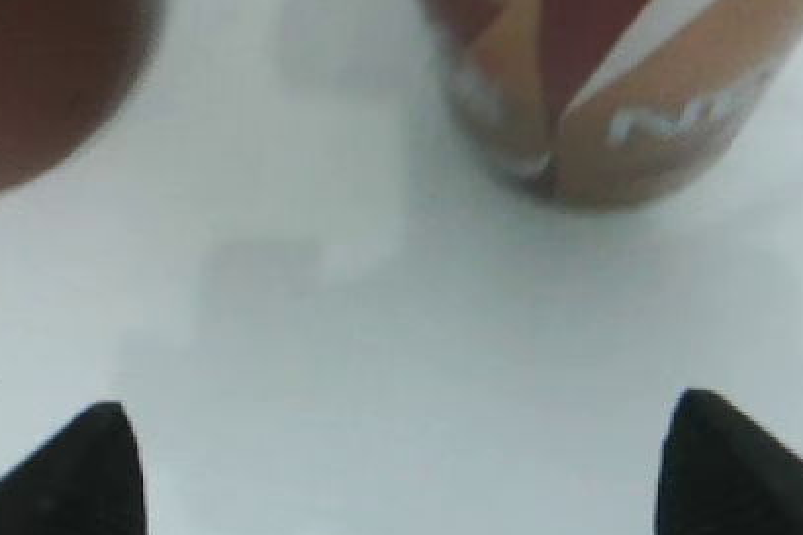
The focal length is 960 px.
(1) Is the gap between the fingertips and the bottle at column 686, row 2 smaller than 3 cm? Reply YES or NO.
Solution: NO
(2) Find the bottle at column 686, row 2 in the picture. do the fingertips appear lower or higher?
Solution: lower
